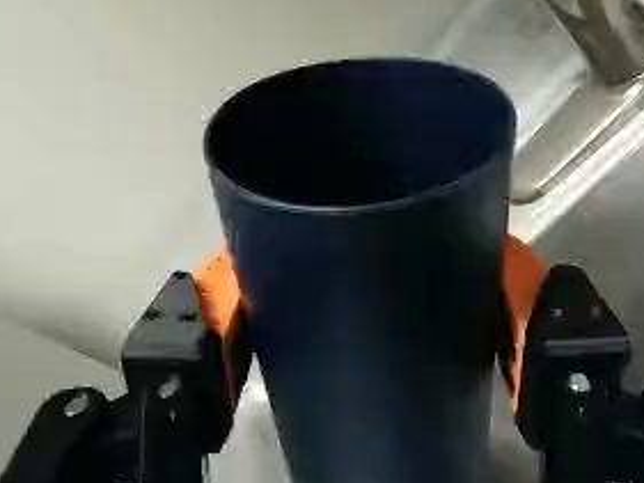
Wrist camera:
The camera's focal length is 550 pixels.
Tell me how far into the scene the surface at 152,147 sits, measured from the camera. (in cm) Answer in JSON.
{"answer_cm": 47.9}
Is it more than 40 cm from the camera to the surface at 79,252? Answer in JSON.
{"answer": true}
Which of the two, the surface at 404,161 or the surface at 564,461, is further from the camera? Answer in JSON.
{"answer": "surface at 404,161"}
